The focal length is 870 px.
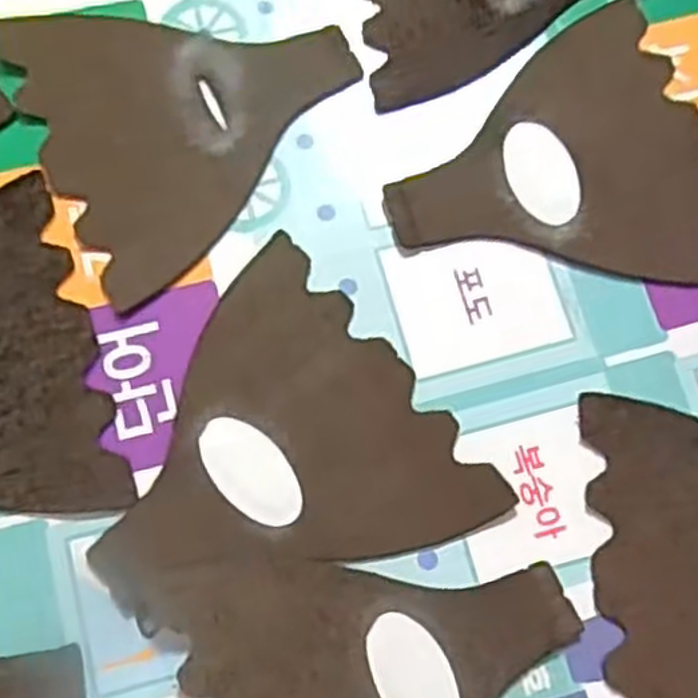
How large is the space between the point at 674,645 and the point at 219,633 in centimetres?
17.2

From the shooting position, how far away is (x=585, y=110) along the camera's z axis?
0.40 meters

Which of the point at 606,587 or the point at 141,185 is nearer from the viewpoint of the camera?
the point at 606,587

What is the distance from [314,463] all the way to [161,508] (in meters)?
0.06

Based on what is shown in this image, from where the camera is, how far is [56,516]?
33.6 centimetres

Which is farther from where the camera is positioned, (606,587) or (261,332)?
(261,332)

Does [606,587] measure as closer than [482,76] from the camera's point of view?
Yes

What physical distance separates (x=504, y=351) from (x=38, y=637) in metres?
0.21

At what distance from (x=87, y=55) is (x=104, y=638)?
257mm

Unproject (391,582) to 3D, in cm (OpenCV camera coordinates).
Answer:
(1.6, 9.0, 32.5)

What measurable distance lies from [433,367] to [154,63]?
18.9 cm

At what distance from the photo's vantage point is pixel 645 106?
396 mm

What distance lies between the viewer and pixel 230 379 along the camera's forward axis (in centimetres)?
35.5

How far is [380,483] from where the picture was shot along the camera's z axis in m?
0.34

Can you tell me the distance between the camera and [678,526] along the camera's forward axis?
0.33m

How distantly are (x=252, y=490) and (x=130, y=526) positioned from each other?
0.160 ft

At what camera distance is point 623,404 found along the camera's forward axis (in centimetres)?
34.9

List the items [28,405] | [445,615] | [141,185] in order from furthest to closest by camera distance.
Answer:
[141,185] > [28,405] > [445,615]

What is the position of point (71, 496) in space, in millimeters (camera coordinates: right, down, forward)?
(-108, 58, 339)

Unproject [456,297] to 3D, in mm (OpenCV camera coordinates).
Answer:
(45, -21, 368)

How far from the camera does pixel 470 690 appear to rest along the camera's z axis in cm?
31.0

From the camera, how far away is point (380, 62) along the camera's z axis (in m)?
0.41

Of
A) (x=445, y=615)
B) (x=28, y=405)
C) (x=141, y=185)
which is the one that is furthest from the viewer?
(x=141, y=185)
